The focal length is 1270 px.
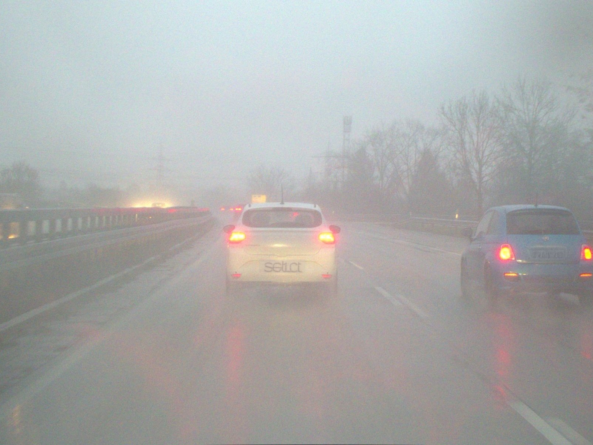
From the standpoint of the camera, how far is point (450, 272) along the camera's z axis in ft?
57.0

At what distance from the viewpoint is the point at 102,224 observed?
28.5 meters

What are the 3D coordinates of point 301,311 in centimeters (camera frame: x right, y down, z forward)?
(7, 126, 1806)

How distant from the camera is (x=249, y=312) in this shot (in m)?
18.1

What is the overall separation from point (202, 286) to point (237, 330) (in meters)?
0.80

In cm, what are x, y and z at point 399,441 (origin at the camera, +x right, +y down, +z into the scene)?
(65, 139, 809)

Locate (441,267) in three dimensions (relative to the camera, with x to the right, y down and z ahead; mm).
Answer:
(1984, 616, 17371)

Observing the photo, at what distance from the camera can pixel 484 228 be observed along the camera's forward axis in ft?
57.3

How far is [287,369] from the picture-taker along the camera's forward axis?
18.0 m

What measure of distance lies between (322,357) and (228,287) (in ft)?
5.51

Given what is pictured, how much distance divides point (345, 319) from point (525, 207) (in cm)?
300

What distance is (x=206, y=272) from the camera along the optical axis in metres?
18.2

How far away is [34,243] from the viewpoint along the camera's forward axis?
804 inches

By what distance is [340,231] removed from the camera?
59.9 feet

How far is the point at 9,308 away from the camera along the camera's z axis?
52.6 feet

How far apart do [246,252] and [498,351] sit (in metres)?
3.82

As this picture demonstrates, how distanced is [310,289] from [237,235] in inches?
51.5

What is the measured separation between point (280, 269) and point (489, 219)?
3.05 metres
